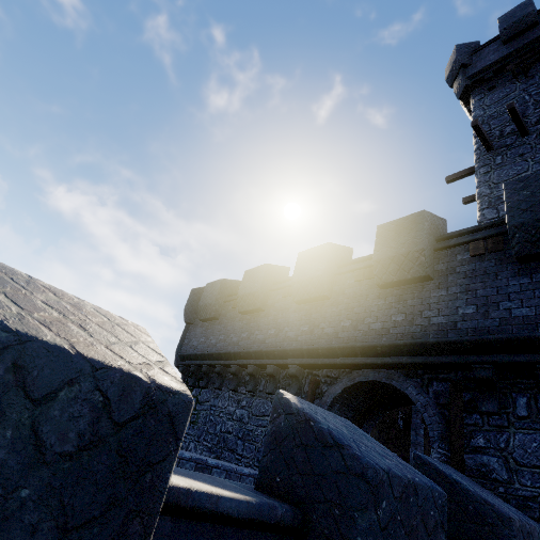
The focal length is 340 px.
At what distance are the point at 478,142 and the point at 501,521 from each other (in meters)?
16.1

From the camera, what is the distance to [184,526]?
2.23 m

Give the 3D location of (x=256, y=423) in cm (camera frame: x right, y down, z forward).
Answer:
(-45, 483, 1072)

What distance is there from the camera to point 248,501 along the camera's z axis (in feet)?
8.45

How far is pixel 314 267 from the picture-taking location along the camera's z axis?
1086 cm

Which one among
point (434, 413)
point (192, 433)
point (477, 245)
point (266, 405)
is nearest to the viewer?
point (434, 413)

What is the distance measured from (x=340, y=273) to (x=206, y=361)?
6.87 m

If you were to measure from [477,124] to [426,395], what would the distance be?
12.1 m

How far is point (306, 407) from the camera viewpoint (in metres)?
3.67

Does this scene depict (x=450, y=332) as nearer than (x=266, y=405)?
Yes

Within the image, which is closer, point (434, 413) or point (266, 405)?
point (434, 413)

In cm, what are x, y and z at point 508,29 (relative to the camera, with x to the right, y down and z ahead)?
(1125, -1140, 1698)

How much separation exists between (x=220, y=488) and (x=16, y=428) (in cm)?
182

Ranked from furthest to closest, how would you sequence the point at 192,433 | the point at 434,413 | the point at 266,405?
the point at 192,433 → the point at 266,405 → the point at 434,413

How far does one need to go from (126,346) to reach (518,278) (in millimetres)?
7556

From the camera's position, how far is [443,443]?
22.4 feet

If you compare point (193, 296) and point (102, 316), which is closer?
point (102, 316)

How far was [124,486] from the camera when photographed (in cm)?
153

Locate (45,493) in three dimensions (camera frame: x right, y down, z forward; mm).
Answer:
(-911, 907, 1326)

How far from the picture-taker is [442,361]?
7288 mm

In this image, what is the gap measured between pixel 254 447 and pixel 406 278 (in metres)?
6.63

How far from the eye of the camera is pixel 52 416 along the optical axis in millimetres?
1397

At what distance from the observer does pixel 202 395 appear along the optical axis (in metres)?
13.6
